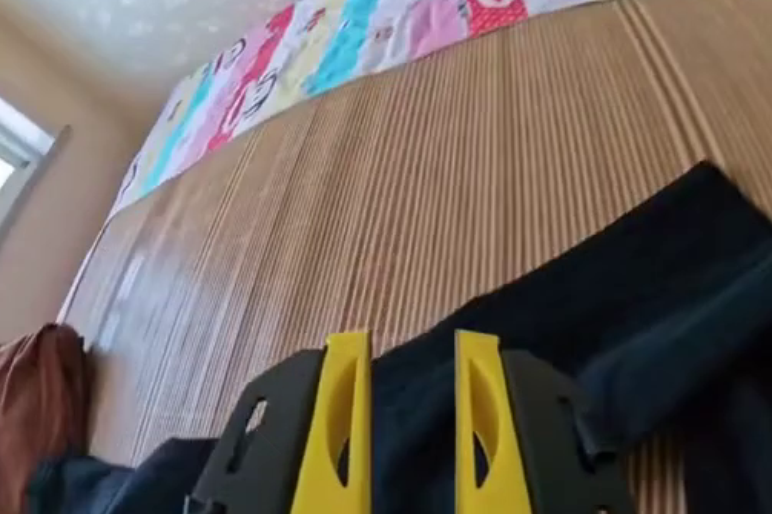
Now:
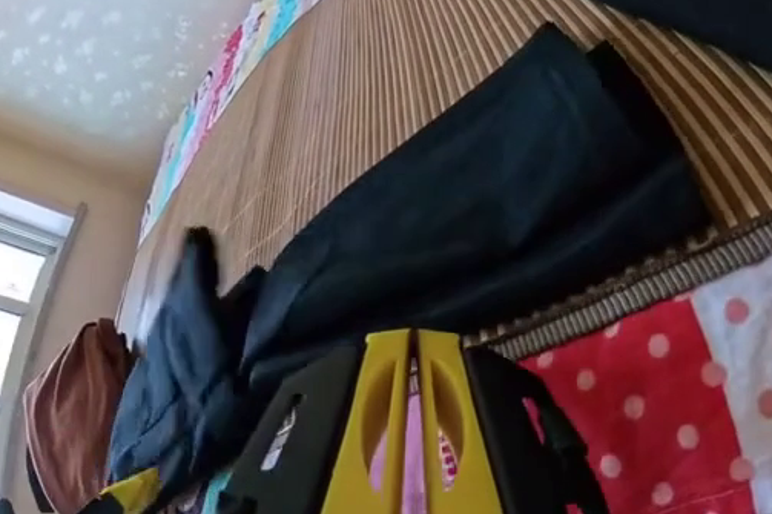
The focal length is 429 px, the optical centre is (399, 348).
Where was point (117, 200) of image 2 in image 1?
[103, 131]
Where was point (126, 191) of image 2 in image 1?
[115, 124]
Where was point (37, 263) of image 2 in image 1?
[5, 172]
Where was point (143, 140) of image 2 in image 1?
[149, 79]
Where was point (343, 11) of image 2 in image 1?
[422, 137]
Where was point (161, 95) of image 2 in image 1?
[185, 42]
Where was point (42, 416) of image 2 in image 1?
out of view
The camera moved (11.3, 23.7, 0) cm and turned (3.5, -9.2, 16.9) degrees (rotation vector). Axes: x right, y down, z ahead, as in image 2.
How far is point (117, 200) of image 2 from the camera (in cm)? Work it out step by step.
Match in image 1: (103, 131)
Lens distortion: too large to triangulate
Depth by eye ≈ 174.4 cm
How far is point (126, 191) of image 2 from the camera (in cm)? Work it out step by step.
Match in image 1: (115, 124)
Lens distortion: too large to triangulate
Depth by eye ≈ 178.0 cm
